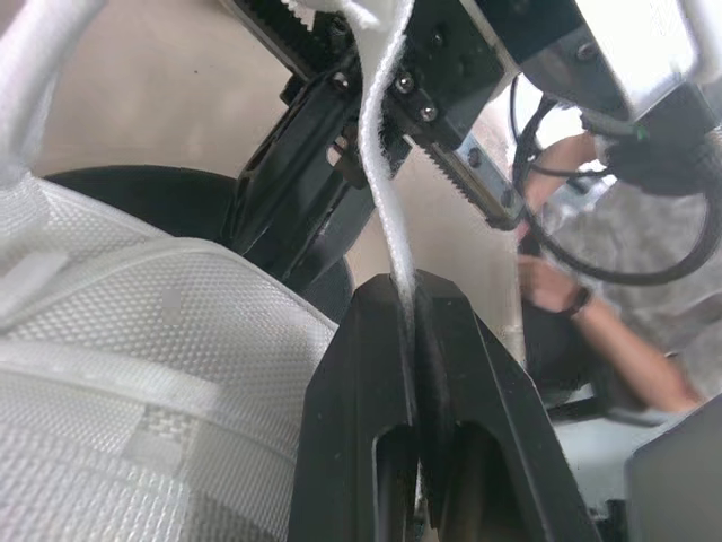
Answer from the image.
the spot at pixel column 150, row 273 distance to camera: 0.082 metres.
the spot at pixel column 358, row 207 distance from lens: 0.118 metres.
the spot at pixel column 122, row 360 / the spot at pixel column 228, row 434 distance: 0.020 metres.
